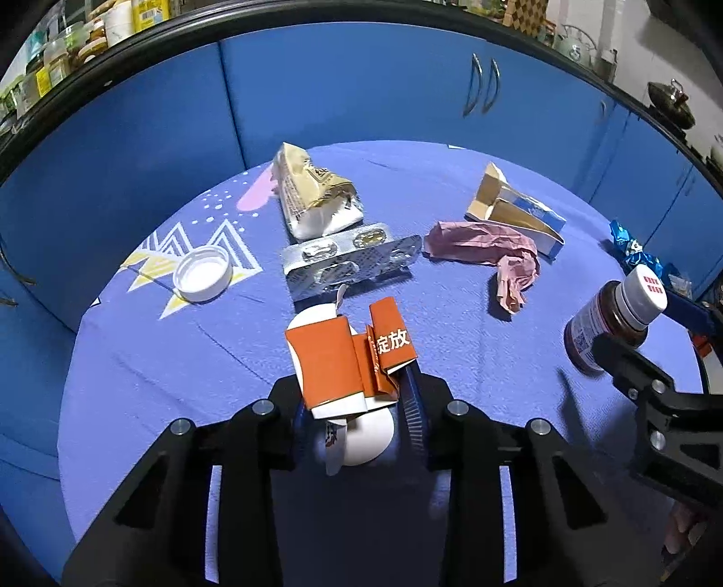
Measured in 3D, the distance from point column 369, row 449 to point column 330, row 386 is 2 in.
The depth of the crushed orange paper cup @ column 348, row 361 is 3 in.
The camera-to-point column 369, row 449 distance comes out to 4 in.
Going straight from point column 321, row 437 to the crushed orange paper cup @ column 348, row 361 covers 2 in.
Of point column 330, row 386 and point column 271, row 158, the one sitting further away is point column 271, row 158.
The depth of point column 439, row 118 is 14 in.
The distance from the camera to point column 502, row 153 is 20 in.
